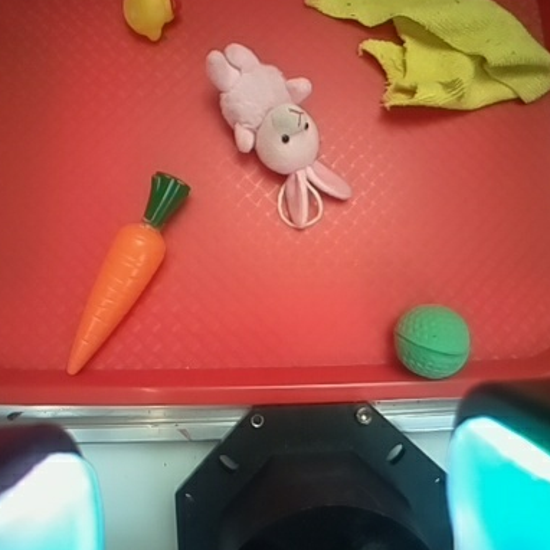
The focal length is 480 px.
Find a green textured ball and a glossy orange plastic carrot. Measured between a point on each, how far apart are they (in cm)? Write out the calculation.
Green textured ball: pixel (432, 341), depth ≈ 26.4 cm
Glossy orange plastic carrot: pixel (120, 290), depth ≈ 26.9 cm
Gap in the image plane ≈ 17.9 cm
Depth gap = 26.9 − 26.4 = 0.5 cm
Straight-line distance = √(gap in the image plane² + depth gap²) = √(17.9² + 0.5²) = 17.9 cm
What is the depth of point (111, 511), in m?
0.278
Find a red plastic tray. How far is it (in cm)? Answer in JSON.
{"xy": [13, 124], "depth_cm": 29.3}
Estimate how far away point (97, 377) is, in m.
0.277
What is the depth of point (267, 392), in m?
0.274
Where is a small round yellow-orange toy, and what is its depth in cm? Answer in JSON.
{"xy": [147, 9], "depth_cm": 28.1}
